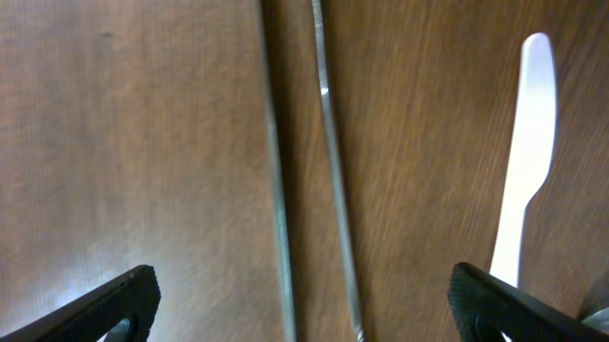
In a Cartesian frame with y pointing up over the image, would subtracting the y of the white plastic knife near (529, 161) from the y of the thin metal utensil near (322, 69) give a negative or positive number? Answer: positive
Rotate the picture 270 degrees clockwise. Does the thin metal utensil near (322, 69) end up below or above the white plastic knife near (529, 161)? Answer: below
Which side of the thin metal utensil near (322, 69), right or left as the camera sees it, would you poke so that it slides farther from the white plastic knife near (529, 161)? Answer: right
